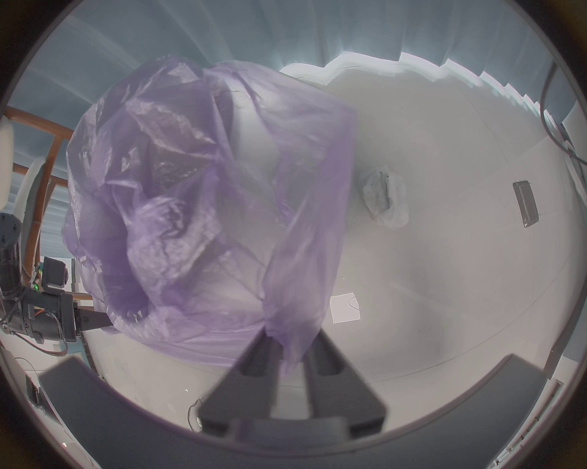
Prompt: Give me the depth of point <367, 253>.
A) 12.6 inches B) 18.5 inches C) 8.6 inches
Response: C) 8.6 inches

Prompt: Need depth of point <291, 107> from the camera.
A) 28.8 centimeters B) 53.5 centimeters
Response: A) 28.8 centimeters

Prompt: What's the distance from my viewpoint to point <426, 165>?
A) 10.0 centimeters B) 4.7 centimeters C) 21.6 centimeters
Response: C) 21.6 centimeters

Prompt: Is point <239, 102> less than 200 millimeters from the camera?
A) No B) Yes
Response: A) No

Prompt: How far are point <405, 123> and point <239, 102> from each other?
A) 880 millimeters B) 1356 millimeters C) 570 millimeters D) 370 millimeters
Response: D) 370 millimeters

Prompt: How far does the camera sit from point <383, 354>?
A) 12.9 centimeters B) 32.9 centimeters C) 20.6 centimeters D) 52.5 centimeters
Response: C) 20.6 centimeters

